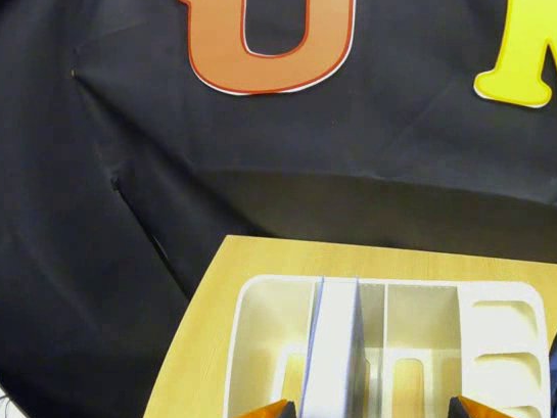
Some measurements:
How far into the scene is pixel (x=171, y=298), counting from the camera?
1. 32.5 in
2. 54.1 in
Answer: 1
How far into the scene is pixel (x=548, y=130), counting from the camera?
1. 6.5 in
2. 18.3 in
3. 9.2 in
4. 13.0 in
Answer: 4
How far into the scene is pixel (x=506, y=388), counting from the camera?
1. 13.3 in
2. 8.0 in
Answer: 2
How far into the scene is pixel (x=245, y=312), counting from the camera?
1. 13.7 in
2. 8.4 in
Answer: 1
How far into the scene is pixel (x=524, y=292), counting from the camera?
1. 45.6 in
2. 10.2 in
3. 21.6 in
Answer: 2
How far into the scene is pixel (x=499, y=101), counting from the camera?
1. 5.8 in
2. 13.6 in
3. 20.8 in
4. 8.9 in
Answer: 2
